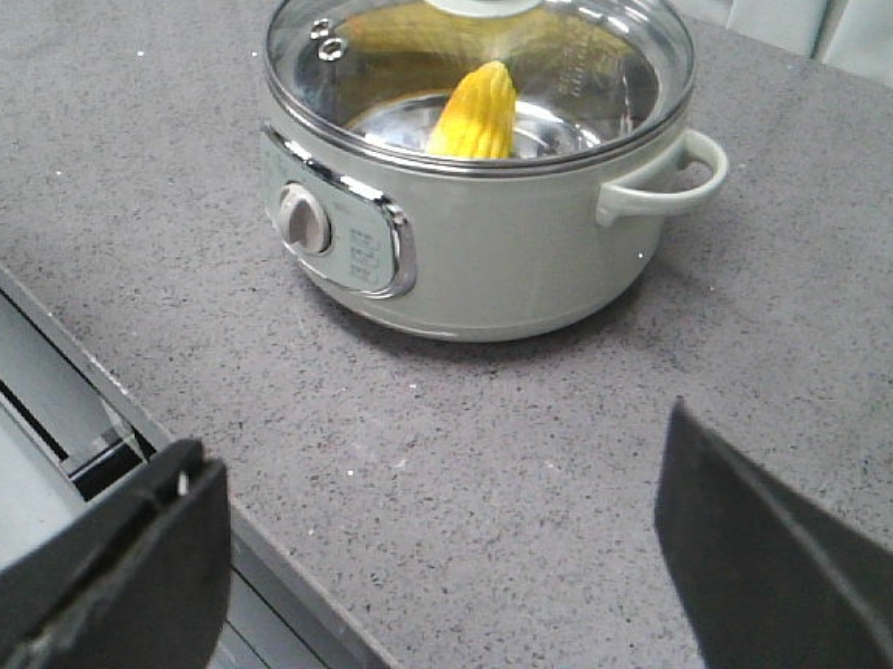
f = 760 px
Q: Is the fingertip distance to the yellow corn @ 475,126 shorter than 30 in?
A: yes
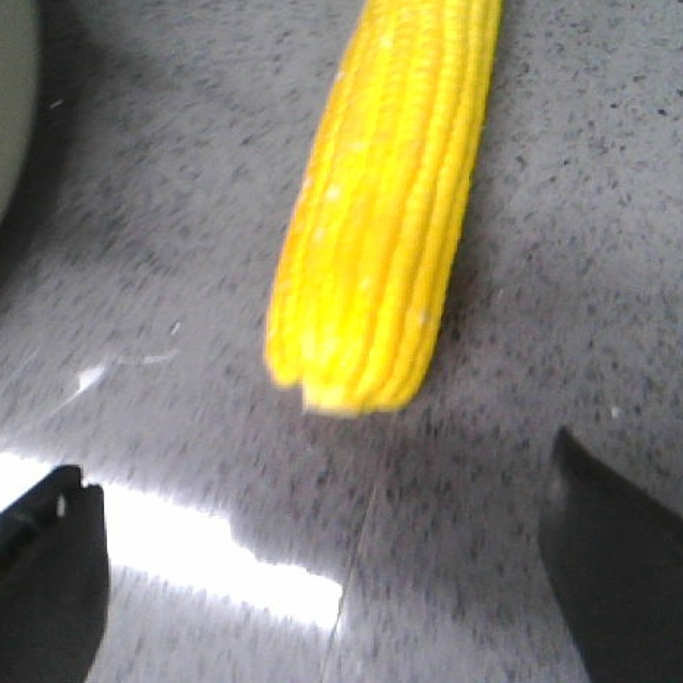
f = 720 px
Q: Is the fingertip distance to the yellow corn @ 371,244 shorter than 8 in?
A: yes
